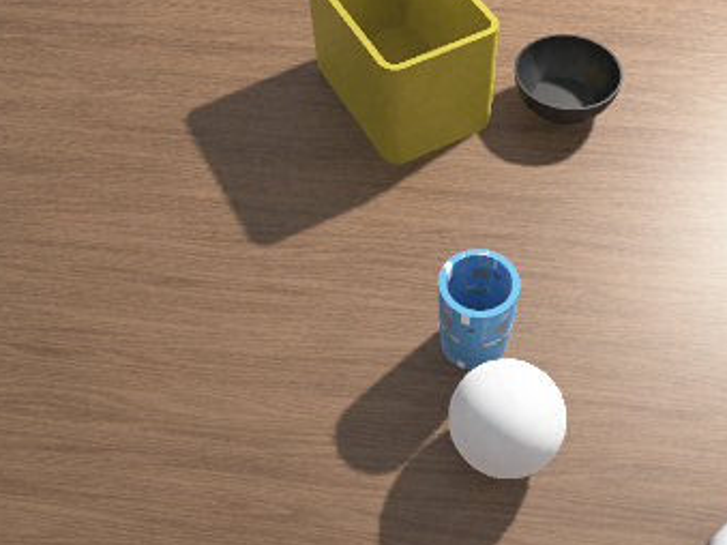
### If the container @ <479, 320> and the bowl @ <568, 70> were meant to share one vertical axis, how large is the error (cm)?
Approximately 22.6 centimeters

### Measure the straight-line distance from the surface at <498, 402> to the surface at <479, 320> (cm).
Approximately 5.1 centimeters

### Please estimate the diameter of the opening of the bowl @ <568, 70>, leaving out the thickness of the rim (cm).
Approximately 7.8 centimeters

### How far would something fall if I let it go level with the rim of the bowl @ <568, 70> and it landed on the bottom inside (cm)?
Approximately 3.1 centimeters

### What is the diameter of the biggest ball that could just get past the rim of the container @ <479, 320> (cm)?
Approximately 3.9 centimeters

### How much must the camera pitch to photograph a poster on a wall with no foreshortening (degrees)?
Approximately 56°

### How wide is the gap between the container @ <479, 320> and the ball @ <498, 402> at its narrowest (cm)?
Approximately 1.4 centimeters

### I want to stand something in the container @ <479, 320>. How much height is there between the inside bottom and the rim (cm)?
Approximately 6.4 centimeters

